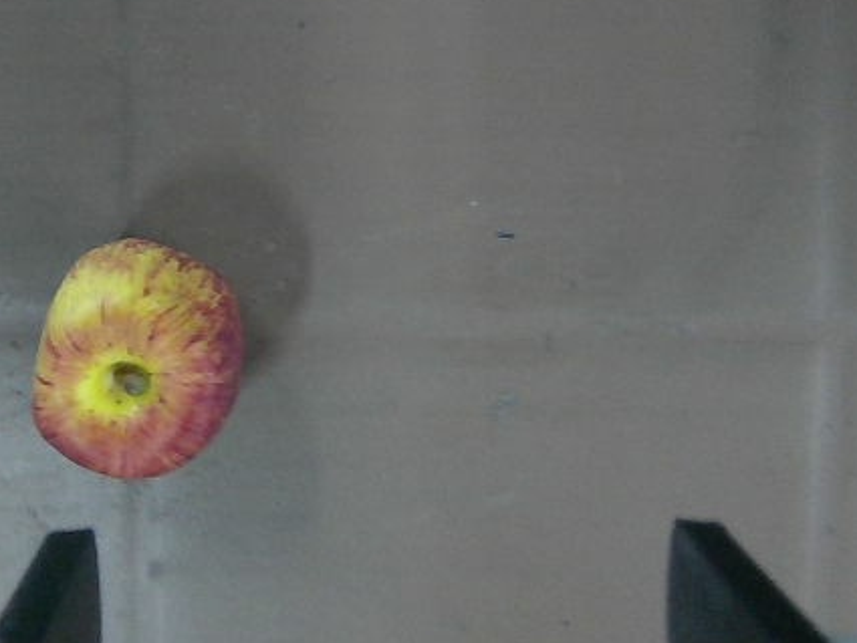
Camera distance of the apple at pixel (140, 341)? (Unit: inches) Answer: 10.5 in
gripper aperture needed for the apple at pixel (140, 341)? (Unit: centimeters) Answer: 5.8 cm
